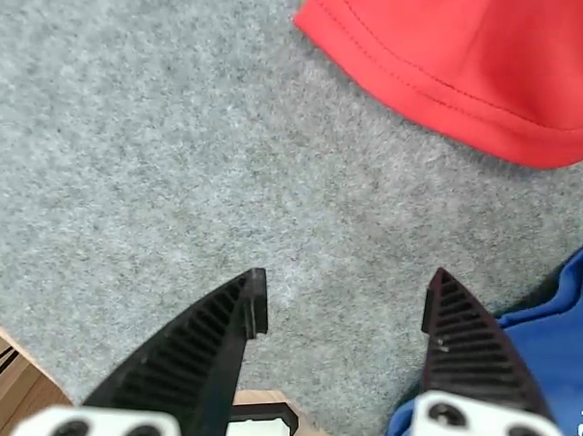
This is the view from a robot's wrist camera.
Question: Give me the range from the camera to point [172, 58]. I need it in millimeters.
Answer: 181 mm.

Question: Give me the range from the camera to the blue shirt @ [558, 369]. I need it in millimeters.
Answer: 214 mm.

Question: Give me the range from the camera to the red shirt @ [470, 52]. I need it in millimeters.
Answer: 170 mm.

Question: Give me the range from the camera to point [410, 166]. I need it in millimeters.
Answer: 190 mm.

Question: Give me the range from the camera to point [111, 304]. I need it in millimeters.
Answer: 219 mm.

Question: Give me the range from the camera to point [568, 213]. I need it in millimeters.
Answer: 201 mm.

Question: How far does the camera sit from point [410, 373]? I need it in millimeters.
Answer: 230 mm.

